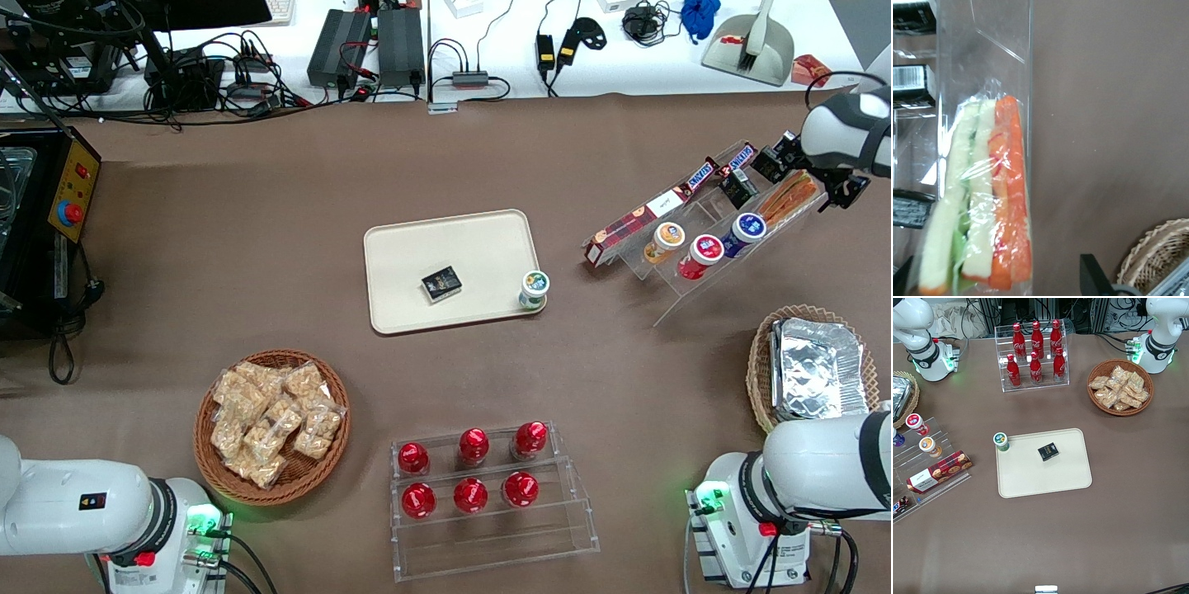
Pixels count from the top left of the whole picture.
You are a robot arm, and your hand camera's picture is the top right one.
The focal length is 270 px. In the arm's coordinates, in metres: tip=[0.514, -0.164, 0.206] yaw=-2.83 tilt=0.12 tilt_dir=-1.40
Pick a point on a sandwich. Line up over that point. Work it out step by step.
Sandwich: pixel (982, 200)
Going straight down, the gripper lands at: (1004, 257)
Error right in the image ~ -0.010 m
Error up in the image ~ 0.036 m
Image right, in the arm's axes = (cos(yaw), sin(yaw)) = (cos(-2.83), sin(-2.83)) = (-0.952, -0.307)
Image up, in the arm's axes = (-sin(yaw), cos(yaw)) = (0.307, -0.952)
Move = error right * image right + error up * image up = -0.010 * (-0.952, -0.307) + 0.036 * (0.307, -0.952) = (0.021, -0.031) m
Goal = tip + move = (0.514, -0.164) + (0.021, -0.031) = (0.535, -0.195) m
Distance to move = sqrt(0.021**2 + (-0.031)**2) = 0.037 m
Already lined up (within 0.02 m)? 0.037 >= 0.02, so no
